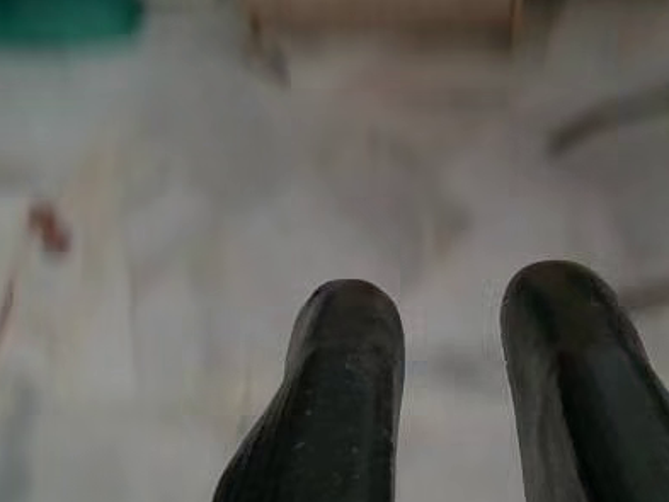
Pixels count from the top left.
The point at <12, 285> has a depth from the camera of 43.4 inches.
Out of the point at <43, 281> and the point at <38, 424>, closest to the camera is the point at <38, 424>.
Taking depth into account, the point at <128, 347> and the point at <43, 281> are 8.2 inches apart.
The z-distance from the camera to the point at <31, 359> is 39.4 inches.
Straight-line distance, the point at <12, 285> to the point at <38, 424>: 10.4 inches.
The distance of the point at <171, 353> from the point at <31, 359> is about 7.8 inches.
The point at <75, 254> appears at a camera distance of 44.4 inches.
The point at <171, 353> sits 38.4 inches from the camera.
